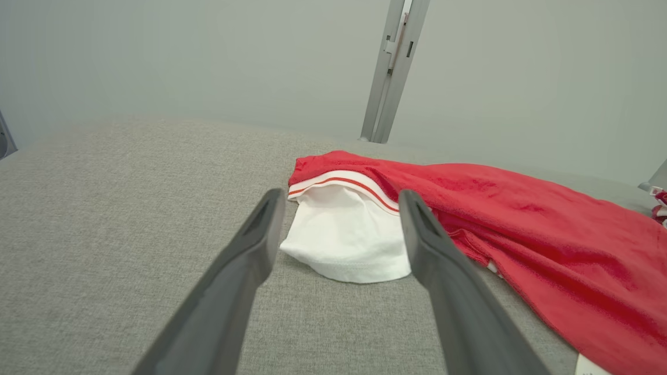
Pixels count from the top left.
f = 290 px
[request] camera to the white sleeve at <344, 239> distance pls
A rough figure will do.
[reply] 0.23 m
[request] In this picture, how far from the camera is the point at <467, 133>? A rough figure will do.
[reply] 0.78 m
[request] Any idea how far the point at <154, 308> is from the white sleeve at <344, 239>? A rough figure will do.
[reply] 0.14 m
[request] What's farther from the viewpoint: the point at <588, 112> or the point at <117, 211>?
[reply] The point at <588, 112>
[request] Can you measure the point at <588, 112> to the point at <117, 211>? A rough figure will do.
[reply] 1.06 m
[request] What is the Euclidean distance between the point at <305, 74> and the point at <467, 133>? A rough figure will do.
[reply] 0.47 m
[request] How much distance separates the camera from the point at <305, 74>? A rough figure will do.
[reply] 0.69 m
